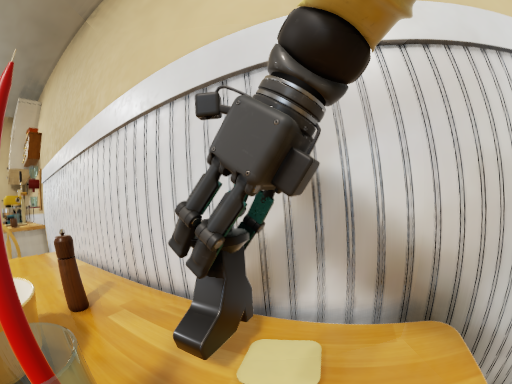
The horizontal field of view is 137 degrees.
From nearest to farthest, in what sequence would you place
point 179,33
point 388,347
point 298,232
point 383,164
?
point 388,347, point 383,164, point 298,232, point 179,33

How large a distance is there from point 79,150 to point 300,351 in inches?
39.47

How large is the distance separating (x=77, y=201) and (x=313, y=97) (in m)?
1.01

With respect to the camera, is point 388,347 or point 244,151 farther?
point 388,347

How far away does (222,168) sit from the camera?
17.1 centimetres

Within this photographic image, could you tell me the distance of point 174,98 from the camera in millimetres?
446

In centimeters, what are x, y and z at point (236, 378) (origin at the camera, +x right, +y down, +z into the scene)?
(-2.3, 22.2, 18.7)

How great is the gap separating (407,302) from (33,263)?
1.28m

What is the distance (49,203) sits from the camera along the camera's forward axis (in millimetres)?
1001

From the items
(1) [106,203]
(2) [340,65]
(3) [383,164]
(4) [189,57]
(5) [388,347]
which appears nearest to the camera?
(2) [340,65]

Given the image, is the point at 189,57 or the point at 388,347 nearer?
the point at 388,347

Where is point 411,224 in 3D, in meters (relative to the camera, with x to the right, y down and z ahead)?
(0.241, 0.050, 0.269)

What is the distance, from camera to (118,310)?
338 mm

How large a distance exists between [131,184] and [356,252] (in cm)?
55.8

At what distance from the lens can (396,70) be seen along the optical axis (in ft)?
0.87

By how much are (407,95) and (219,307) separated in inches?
15.57

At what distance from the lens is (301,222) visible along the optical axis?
1.120 ft

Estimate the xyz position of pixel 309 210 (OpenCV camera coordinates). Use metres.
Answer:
(0.086, 0.030, 0.336)

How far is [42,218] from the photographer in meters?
1.16

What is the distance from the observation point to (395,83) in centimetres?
26.9

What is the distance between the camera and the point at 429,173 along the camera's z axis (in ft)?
0.84

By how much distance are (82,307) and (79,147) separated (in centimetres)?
69.0

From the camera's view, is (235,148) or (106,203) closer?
(235,148)
